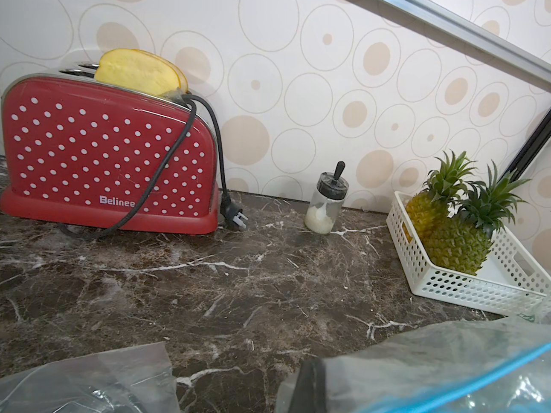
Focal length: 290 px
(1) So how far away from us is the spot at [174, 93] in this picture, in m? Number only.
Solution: 0.44
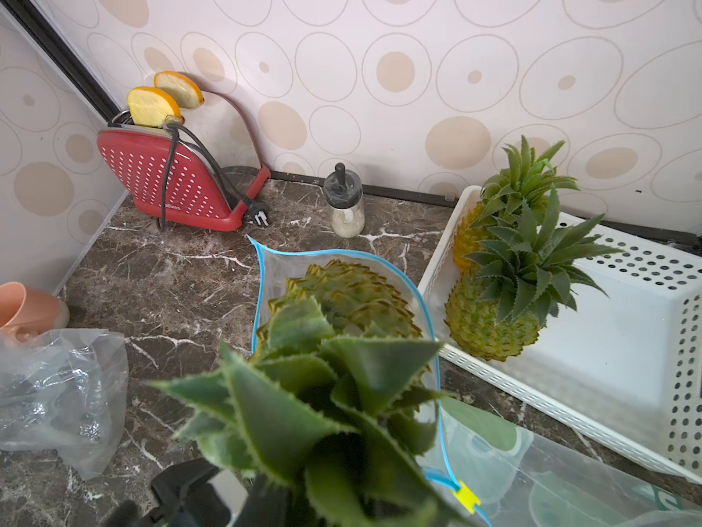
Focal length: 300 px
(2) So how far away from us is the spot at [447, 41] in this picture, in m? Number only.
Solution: 0.40
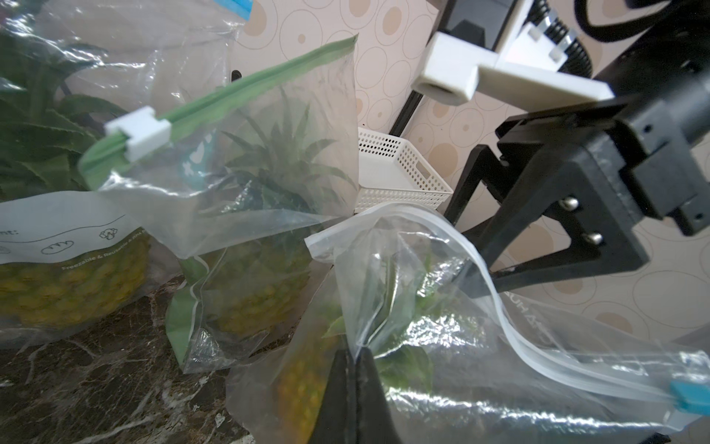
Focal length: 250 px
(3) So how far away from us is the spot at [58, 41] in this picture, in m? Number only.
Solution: 0.13
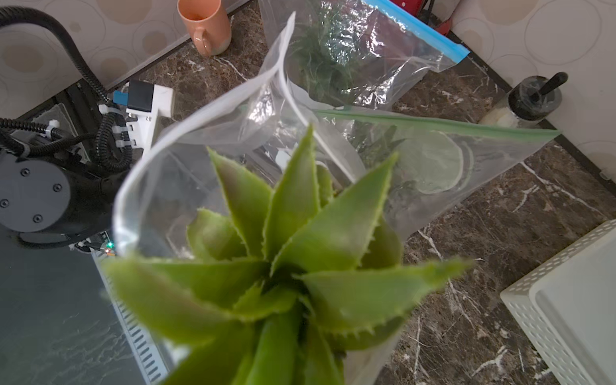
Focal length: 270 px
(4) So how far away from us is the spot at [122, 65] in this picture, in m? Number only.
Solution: 0.61
